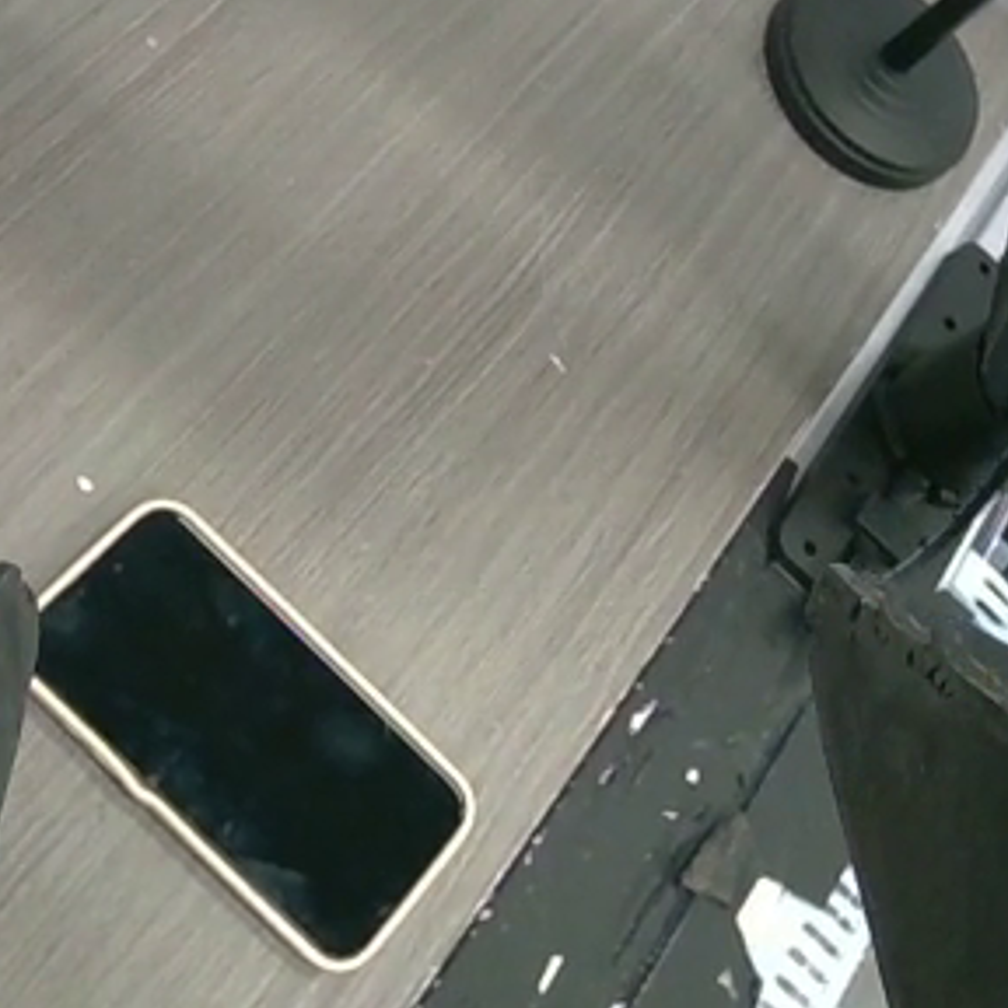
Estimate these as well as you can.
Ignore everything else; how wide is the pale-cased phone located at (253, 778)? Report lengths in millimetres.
75 mm
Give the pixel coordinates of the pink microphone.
I can't answer that: there isn't a pink microphone in the photo.
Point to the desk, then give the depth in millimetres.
(26, 36), 490 mm
